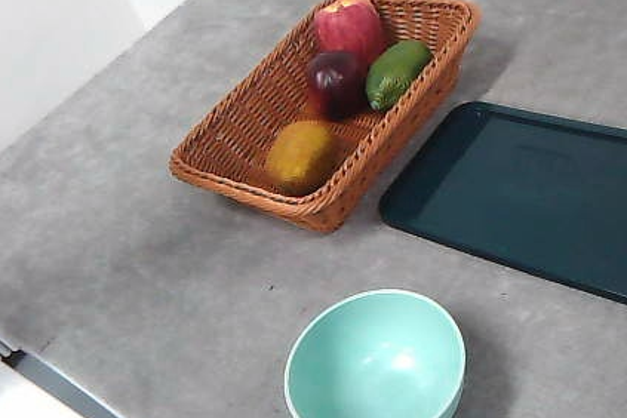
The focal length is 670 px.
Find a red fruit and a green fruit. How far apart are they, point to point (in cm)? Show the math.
Red fruit: pixel (349, 22), depth ≈ 65.0 cm
Green fruit: pixel (395, 68), depth ≈ 61.2 cm
Offset across the image ≈ 7.2 cm
Depth offset = 65.0 - 61.2 = 3.8 cm
Total distance = sqrt(offset across the image^2 + depth offset^2) = sqrt(7.2^2 + 3.8^2) = 8.1 cm
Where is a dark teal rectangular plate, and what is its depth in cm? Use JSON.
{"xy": [620, 215], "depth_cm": 51.4}
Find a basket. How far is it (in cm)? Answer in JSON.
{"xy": [221, 157], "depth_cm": 64.6}
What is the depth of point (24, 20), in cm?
141.0
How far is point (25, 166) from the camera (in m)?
0.788
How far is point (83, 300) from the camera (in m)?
0.619
